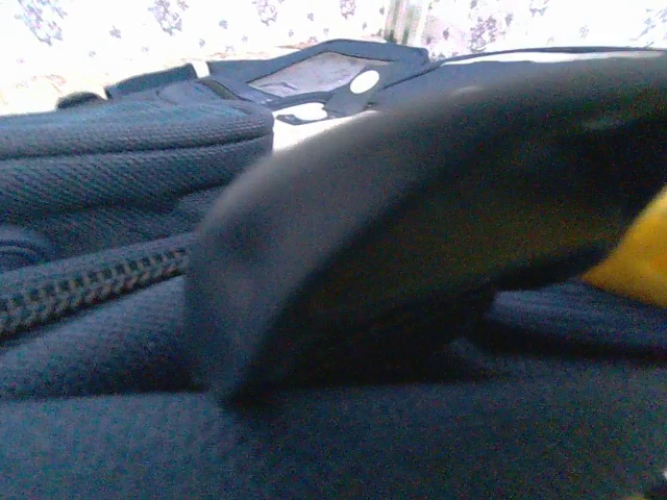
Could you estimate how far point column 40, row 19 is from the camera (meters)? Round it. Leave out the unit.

0.38

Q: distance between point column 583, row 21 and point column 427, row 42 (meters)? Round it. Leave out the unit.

0.21

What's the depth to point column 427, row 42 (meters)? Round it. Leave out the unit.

0.57

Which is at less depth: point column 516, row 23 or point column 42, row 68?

point column 42, row 68

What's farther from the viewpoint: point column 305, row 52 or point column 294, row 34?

point column 294, row 34

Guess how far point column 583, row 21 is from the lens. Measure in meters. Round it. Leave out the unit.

0.41

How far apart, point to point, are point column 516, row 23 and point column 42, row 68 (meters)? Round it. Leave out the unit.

0.51

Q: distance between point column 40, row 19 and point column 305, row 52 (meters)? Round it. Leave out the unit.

0.27

